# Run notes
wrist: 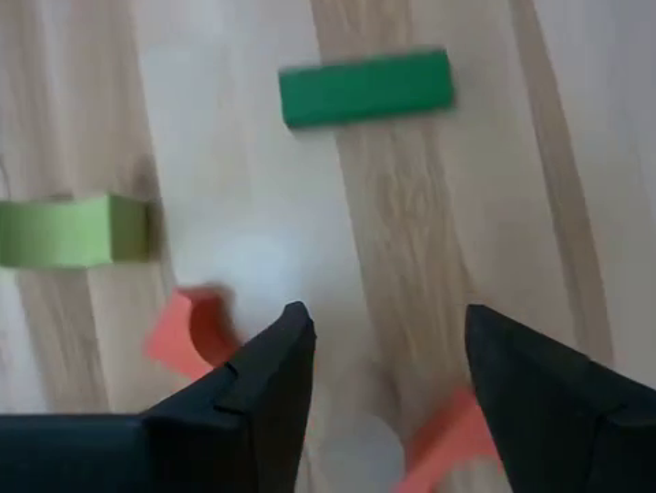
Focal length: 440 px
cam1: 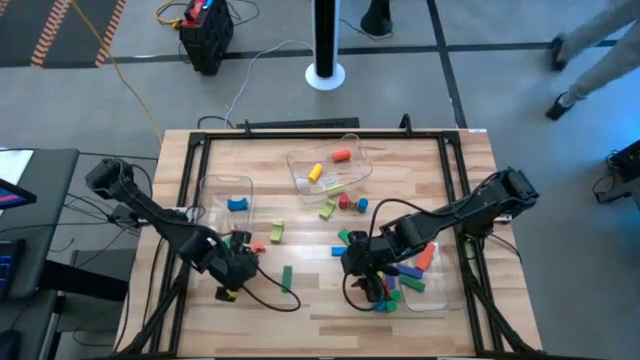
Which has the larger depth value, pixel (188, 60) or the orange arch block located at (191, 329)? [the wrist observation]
pixel (188, 60)
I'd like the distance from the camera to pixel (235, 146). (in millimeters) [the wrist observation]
roughly 212 millimetres
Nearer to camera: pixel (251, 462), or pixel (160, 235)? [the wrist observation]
pixel (251, 462)
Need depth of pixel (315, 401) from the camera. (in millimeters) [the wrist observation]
roughly 205 millimetres
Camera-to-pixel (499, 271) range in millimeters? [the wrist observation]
roughly 197 millimetres
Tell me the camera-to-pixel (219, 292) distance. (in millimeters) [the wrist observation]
roughly 211 millimetres
